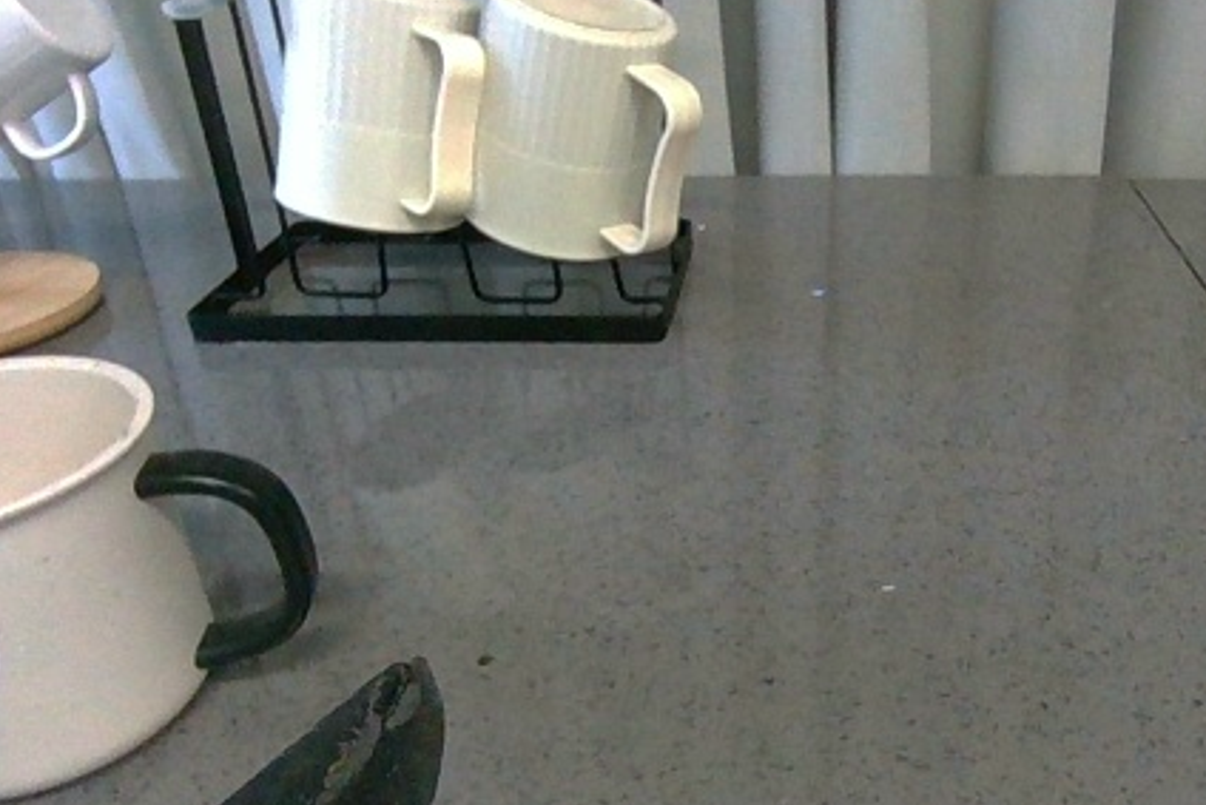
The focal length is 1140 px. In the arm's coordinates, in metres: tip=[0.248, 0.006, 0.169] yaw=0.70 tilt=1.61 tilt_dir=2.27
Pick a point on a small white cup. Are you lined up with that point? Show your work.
Small white cup: at (382, 58)
Where the gripper would land if lowered vertically: below the image
Gap right in the image ≈ -0.166 m
Gap up in the image ≈ 0.394 m
Image right, in the arm's axes = (cos(yaw), sin(yaw)) = (cos(0.70), sin(0.70)) = (0.765, 0.644)
Image up, in the arm's axes = (-sin(yaw), cos(yaw)) = (-0.644, 0.765)
Move = gap right × image right + gap up × image up = -0.166 × (0.765, 0.644) + 0.394 × (-0.644, 0.765) = (-0.381, 0.195) m
Goal = tip + move = (0.248, 0.006) + (-0.381, 0.195) = (-0.133, 0.201) m
Distance to move = √((-0.381)² + 0.195²) = 0.428 m
Lined up (within 0.02 m)? 0.428 ≥ 0.02, so no
